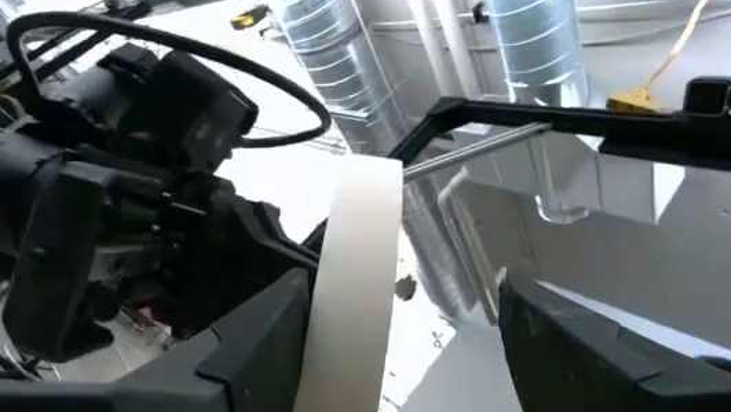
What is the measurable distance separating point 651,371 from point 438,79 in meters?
2.492

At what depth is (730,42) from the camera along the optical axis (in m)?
1.641

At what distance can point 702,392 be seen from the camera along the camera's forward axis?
51 millimetres

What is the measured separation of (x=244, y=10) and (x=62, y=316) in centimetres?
340.1

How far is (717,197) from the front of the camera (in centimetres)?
229.2

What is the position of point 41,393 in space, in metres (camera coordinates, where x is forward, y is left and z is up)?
(0.035, 0.026, -0.015)

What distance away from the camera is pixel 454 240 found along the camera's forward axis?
3.380m

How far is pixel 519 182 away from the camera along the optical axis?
2.351 metres

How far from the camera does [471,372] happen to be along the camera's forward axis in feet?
11.395

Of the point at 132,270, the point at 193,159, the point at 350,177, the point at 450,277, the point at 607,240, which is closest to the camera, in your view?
the point at 350,177

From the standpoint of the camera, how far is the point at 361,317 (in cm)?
10.2

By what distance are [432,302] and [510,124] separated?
3110 millimetres

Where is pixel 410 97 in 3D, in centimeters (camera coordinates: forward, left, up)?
(285.2, -28.9, 69.1)

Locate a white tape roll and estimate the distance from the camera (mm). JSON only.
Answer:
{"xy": [342, 306], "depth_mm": 103}

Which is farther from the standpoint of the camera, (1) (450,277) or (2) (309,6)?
(1) (450,277)

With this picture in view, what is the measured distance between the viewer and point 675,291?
2.915m

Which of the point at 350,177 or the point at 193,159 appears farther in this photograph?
the point at 193,159

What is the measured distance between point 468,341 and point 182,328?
3738mm
